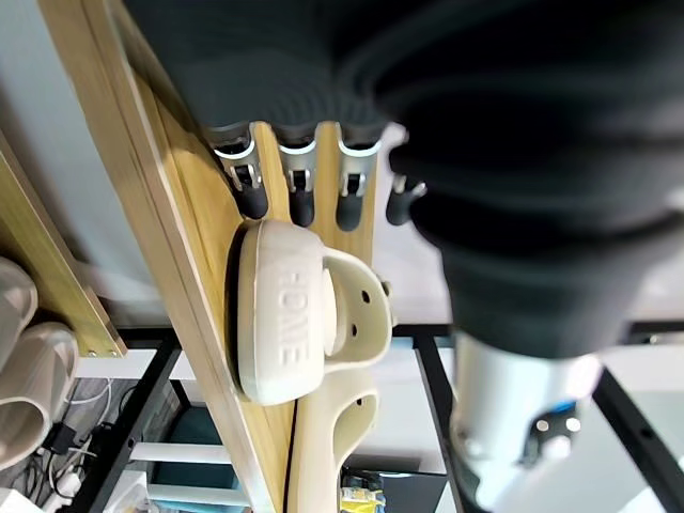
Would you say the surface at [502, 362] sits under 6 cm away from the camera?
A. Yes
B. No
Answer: B.
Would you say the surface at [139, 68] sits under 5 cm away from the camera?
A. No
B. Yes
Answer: A.
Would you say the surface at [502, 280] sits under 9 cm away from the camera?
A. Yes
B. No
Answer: A.
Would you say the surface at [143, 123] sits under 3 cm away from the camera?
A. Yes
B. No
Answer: B.
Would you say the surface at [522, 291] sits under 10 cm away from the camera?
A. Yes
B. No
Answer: A.
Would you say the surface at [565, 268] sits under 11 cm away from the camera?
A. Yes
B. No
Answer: A.
